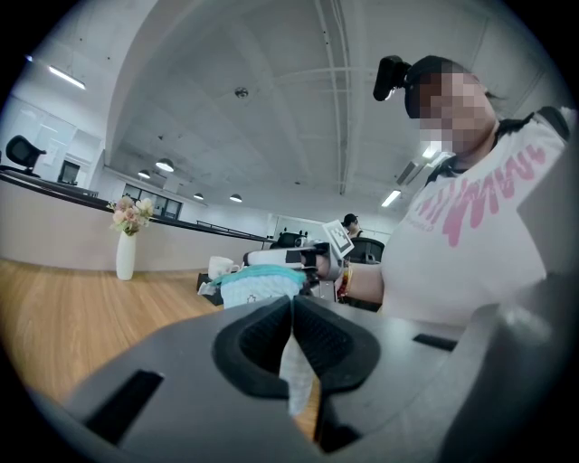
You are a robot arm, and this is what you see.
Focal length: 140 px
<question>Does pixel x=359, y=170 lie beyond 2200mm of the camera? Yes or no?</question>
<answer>yes</answer>
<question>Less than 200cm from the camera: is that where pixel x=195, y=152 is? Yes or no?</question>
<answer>no</answer>
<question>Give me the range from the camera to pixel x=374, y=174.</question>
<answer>343.0cm</answer>
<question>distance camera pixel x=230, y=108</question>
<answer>226.0cm</answer>
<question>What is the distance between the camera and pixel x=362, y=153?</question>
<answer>284.3cm</answer>
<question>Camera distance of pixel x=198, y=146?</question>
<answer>338.7cm</answer>
